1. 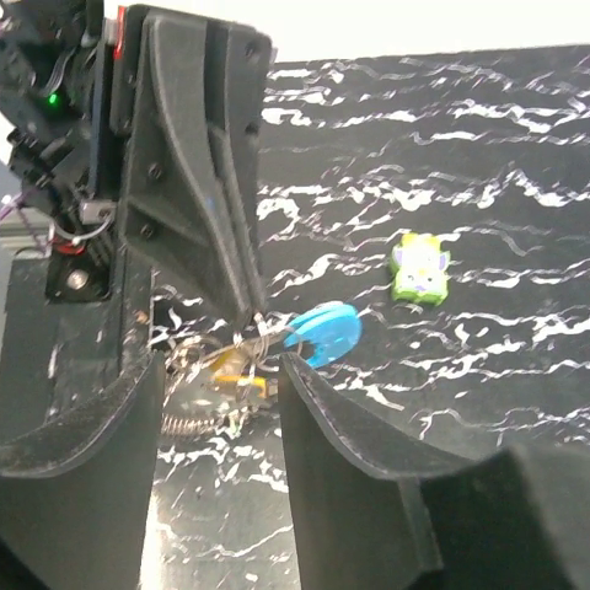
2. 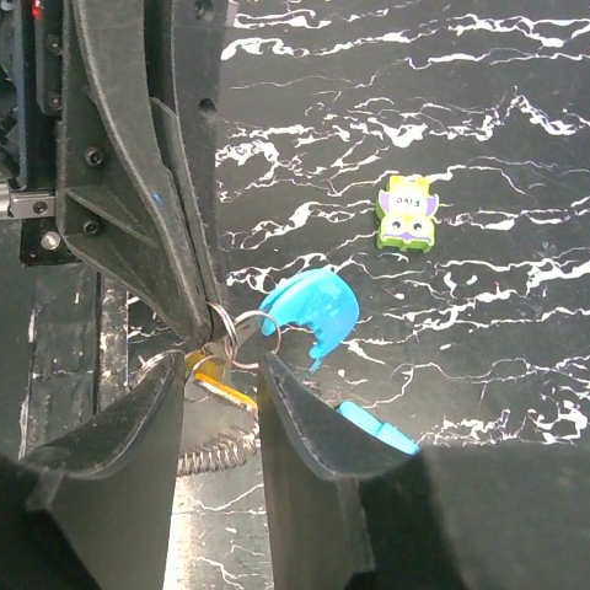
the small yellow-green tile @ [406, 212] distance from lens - 44.8 cm
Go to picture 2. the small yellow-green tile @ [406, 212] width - 5.4 cm
